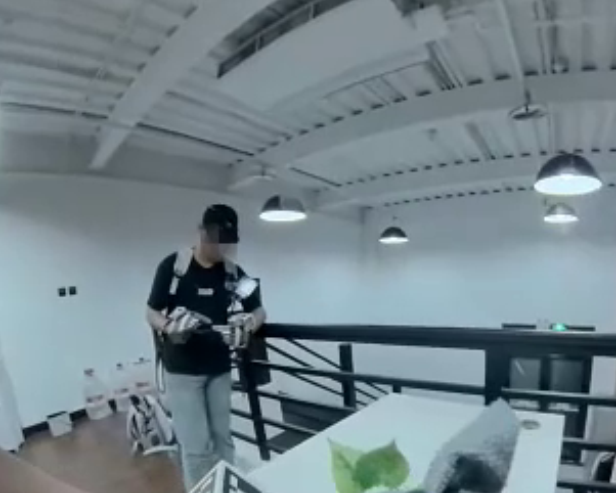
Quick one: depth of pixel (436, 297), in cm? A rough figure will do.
599
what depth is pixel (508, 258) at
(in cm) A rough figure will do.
510
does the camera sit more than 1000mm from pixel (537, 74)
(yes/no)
Yes.
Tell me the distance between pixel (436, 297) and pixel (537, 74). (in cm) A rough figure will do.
474
